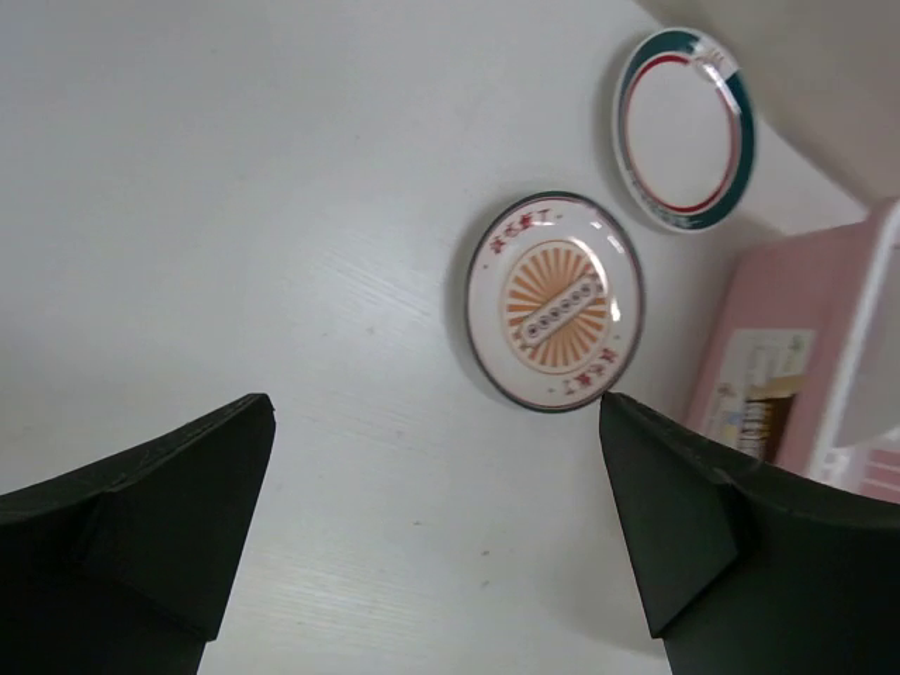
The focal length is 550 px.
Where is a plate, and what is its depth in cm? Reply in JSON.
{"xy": [554, 296], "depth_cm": 45.8}
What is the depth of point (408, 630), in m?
0.43
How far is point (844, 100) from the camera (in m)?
0.52
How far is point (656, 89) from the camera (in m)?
0.49
